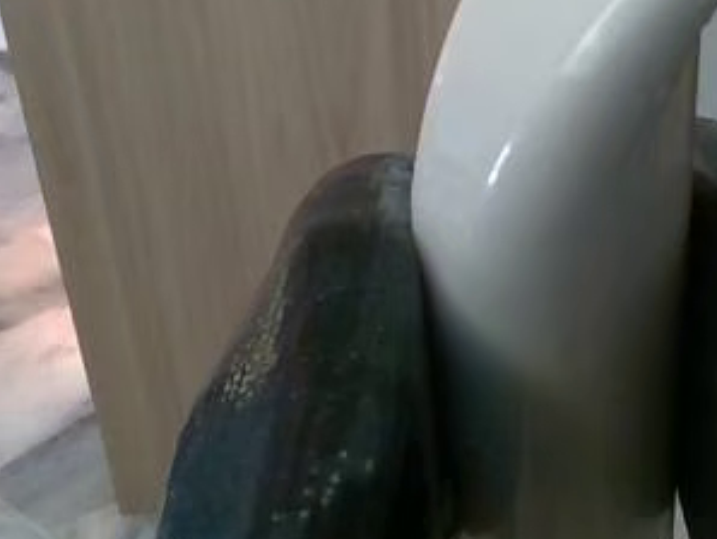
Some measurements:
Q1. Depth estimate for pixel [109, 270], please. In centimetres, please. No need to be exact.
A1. 103 centimetres, roughly.

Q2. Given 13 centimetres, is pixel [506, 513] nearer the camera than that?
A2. yes

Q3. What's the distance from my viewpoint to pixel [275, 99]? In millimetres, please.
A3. It's 943 millimetres away.

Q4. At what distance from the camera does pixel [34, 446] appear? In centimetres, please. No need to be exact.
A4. I'd estimate 135 centimetres.

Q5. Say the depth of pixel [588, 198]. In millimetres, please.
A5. It's about 61 millimetres away.

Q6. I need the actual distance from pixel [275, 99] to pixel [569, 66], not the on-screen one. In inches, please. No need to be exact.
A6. It's about 36 inches.

